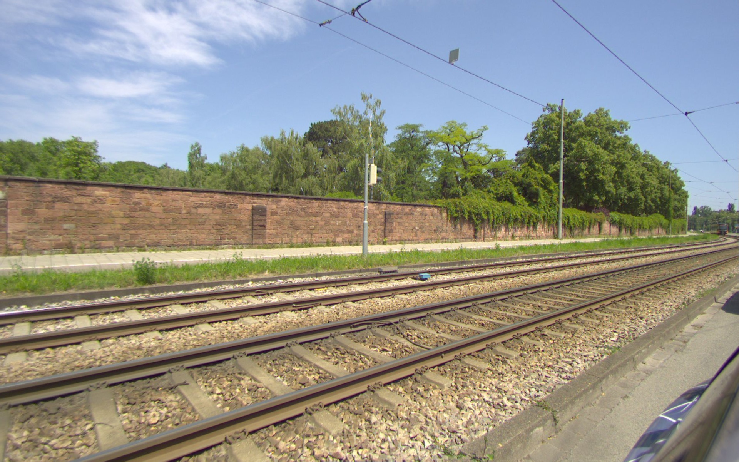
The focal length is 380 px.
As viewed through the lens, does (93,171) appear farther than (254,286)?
Yes

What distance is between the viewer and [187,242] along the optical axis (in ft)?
42.9

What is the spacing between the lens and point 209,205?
13.5m

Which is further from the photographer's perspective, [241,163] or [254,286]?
[241,163]

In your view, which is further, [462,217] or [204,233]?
[462,217]

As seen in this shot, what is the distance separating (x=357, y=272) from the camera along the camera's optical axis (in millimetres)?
10188

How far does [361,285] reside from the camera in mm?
8890

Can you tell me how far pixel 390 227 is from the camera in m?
19.1

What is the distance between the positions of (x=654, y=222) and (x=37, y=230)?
73.1m

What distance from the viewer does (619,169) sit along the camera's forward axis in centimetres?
4570

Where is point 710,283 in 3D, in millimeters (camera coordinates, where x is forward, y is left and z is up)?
(10153, -9194, -1456)

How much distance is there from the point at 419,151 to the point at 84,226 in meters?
65.9

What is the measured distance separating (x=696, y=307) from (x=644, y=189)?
7045 centimetres

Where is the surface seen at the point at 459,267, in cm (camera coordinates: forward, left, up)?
(1185, -294, -121)

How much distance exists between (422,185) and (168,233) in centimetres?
5154

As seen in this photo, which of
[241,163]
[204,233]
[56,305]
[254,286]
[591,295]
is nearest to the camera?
[56,305]

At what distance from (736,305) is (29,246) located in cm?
1663

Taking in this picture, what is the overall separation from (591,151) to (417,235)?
112 feet

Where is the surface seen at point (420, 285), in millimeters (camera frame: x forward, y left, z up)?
(8534, -1260, -1266)

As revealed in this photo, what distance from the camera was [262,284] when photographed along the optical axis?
8258mm

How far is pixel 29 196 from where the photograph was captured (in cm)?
1043

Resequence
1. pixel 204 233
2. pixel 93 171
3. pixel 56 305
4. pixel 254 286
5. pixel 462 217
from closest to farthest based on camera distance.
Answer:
pixel 56 305
pixel 254 286
pixel 204 233
pixel 462 217
pixel 93 171

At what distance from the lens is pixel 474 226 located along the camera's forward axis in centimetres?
2400
